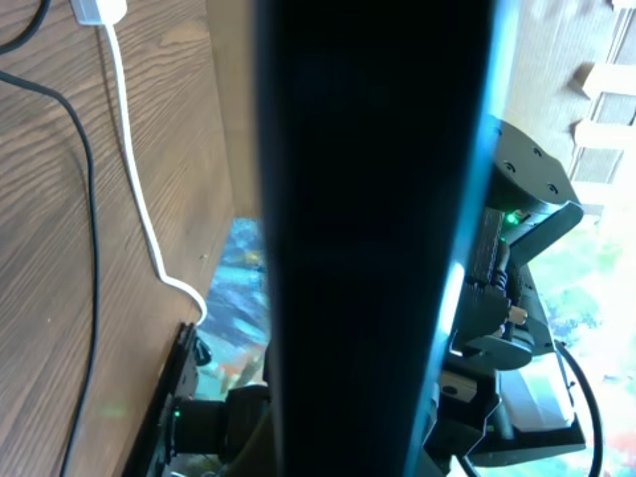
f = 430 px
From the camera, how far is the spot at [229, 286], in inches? 43.5 in or so.
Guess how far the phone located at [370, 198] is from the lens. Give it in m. About 0.046 m.
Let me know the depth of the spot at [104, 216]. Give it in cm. Looks like 42.3 cm.
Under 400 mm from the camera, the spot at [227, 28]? No.
